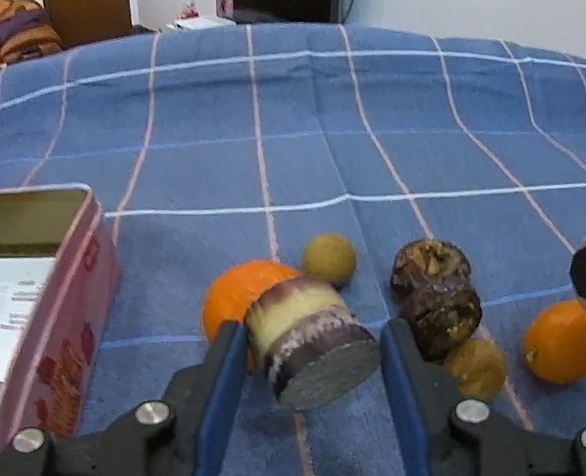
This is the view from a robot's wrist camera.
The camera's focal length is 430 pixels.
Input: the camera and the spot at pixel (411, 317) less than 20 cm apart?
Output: Yes.
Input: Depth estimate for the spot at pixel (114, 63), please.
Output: 34.6 cm.
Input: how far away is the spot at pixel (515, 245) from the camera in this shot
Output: 22.5 cm.
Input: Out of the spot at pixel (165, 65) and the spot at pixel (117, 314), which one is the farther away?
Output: The spot at pixel (165, 65).
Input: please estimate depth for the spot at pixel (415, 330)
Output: 15.5 cm.
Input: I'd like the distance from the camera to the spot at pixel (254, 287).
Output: 15.9 cm.
